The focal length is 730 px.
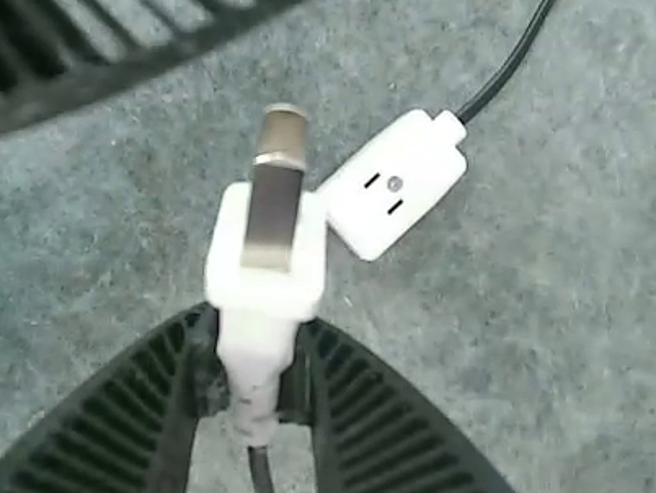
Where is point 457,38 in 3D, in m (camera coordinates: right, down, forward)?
(0.047, -0.076, 0.265)

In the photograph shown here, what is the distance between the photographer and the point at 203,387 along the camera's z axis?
116mm

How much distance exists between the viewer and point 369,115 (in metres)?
0.264

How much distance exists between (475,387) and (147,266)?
0.128 m

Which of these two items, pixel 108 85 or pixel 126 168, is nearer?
pixel 108 85

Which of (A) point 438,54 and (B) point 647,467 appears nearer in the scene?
(A) point 438,54

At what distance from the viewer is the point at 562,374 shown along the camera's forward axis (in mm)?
281

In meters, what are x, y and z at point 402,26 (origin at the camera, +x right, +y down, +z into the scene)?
(0.027, -0.079, 0.262)

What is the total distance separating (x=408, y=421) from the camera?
0.334ft

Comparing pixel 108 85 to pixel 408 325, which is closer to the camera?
pixel 108 85

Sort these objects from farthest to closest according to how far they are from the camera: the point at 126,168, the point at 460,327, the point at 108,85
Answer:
the point at 460,327, the point at 126,168, the point at 108,85

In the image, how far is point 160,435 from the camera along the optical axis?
99 millimetres

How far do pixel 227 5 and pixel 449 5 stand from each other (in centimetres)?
22.5

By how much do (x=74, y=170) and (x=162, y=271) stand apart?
4.7 centimetres

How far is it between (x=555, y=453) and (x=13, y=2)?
0.894 ft

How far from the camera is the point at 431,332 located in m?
0.275

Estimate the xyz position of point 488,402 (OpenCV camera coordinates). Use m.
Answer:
(0.060, 0.058, 0.280)

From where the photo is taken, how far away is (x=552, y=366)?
28.0 cm

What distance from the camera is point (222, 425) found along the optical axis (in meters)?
0.268

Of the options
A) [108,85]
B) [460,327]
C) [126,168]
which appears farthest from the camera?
[460,327]

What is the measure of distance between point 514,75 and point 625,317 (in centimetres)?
10.0

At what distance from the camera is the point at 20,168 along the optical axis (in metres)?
0.251

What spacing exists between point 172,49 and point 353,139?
0.211 metres
